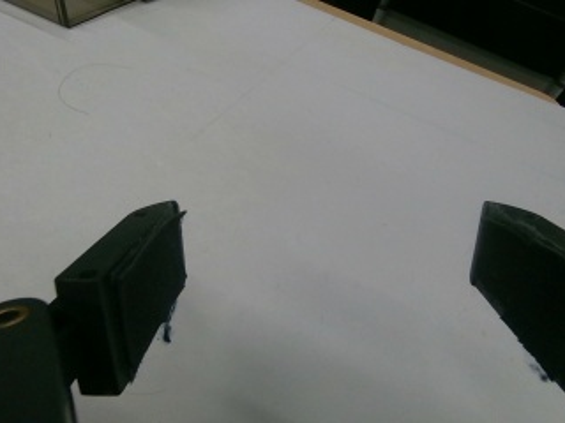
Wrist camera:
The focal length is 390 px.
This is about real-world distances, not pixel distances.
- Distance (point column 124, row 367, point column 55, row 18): 28.6 cm
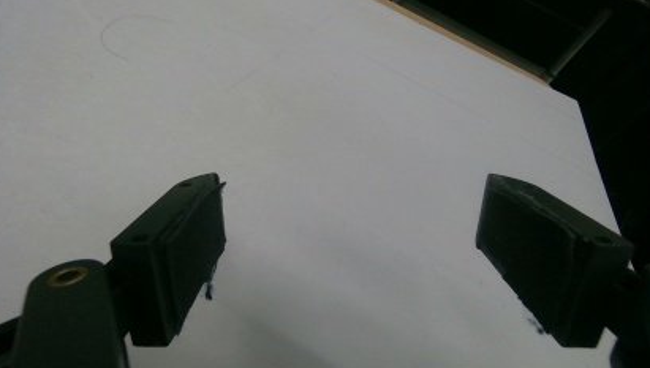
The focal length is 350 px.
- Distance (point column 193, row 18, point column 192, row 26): 1.1 cm
